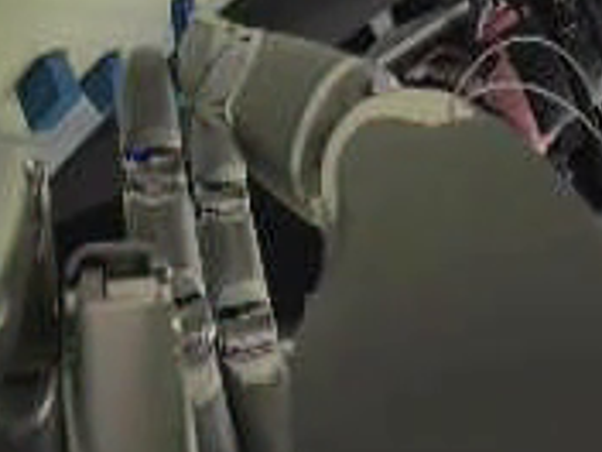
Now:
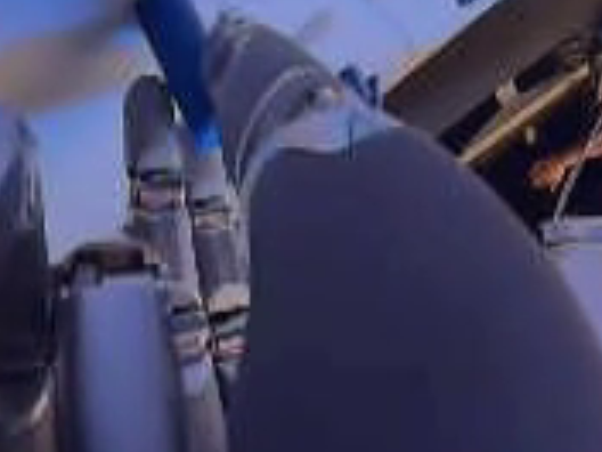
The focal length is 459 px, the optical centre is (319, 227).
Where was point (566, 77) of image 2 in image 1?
[444, 13]
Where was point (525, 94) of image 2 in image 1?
[402, 26]
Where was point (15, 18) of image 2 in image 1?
out of view
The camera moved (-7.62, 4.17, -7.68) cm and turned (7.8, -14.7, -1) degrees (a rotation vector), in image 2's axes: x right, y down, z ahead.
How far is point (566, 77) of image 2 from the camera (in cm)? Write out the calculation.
In image 1: (444, 13)
Lens distortion: too large to triangulate
Depth by eye ≈ 141.5 cm
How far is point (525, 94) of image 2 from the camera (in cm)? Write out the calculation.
In image 1: (402, 26)
Lens distortion: too large to triangulate
Depth by eye ≈ 147.5 cm
